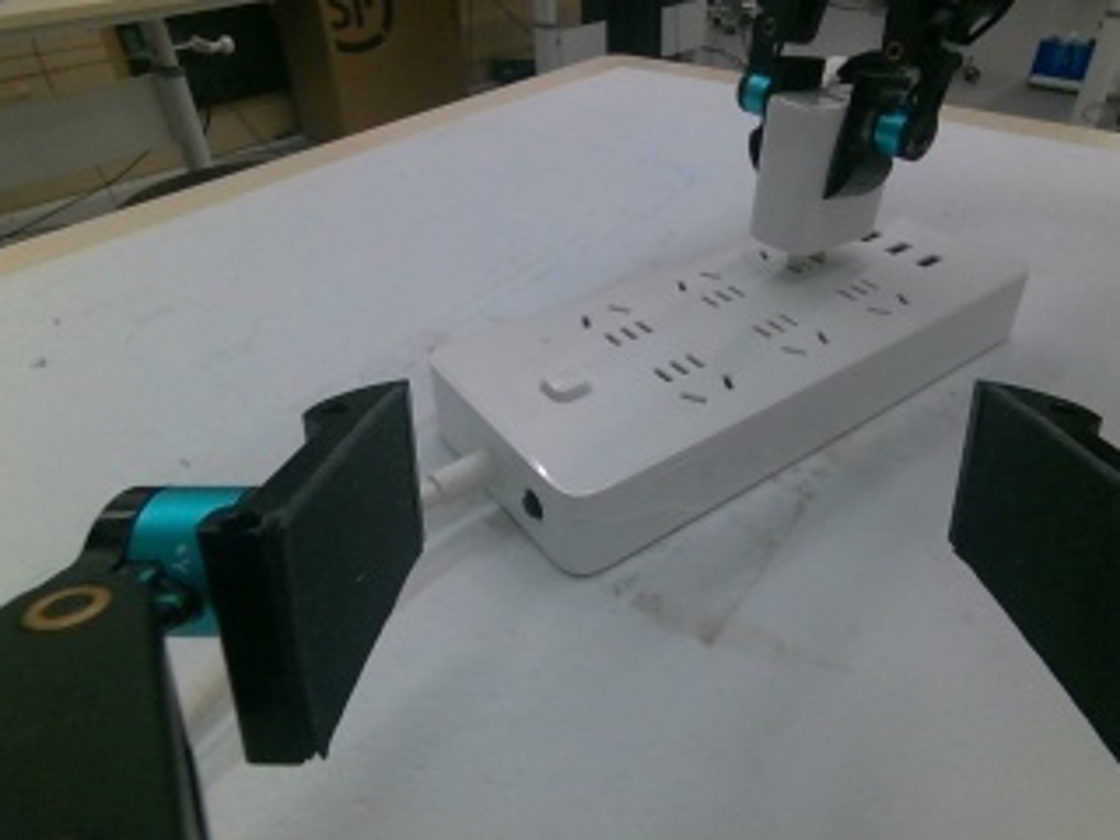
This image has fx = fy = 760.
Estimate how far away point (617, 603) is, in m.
0.199
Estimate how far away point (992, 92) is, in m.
2.987
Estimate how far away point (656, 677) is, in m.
0.181
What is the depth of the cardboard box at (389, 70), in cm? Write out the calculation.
Real size ≈ 55.8 cm
Opposite edges: (292, 70), (463, 70)
Size in the image = 463 − 292 = 171 px
Distance = focal length × real size / size in the image = 760 × 55.8 / 171 = 248.0 cm
